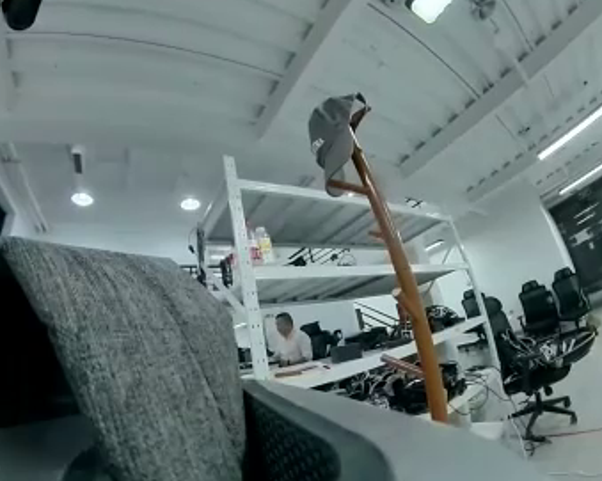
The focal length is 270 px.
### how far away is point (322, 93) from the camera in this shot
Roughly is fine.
Roughly 7 ft.

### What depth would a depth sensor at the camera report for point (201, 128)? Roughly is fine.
Roughly 6 ft.

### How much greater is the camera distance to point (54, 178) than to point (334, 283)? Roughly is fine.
Roughly 7 ft.

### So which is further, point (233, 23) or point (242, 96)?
Point (242, 96).

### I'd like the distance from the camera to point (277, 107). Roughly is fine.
Roughly 6 ft.

